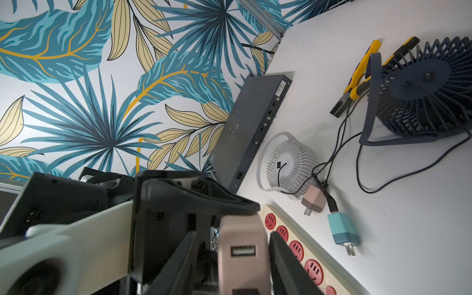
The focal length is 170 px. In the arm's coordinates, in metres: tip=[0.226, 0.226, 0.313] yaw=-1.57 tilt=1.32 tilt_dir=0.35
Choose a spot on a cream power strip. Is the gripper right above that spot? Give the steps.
Cream power strip: pixel (327, 278)
Going straight down, the gripper lands at: (401, 272)
Offset right in the image: about -0.099 m
Offset up in the image: about -0.005 m
Image right, in the arm's axes = (cos(yaw), sin(yaw)) = (cos(-1.57), sin(-1.57)) = (0.001, -1.000)
Image up, in the arm's axes = (-sin(yaw), cos(yaw)) = (1.000, 0.001)
Move = offset right * image right + offset up * image up = -0.099 * (0.001, -1.000) + (-0.005) * (1.000, 0.001) = (-0.005, 0.099) m
Target = tip + move = (0.226, 0.226) + (-0.005, 0.099) = (0.221, 0.325) m
Distance to move = sqrt((-0.005)^2 + 0.099^2) = 0.099 m
Lined up (within 0.02 m)? 0.099 >= 0.02, so no
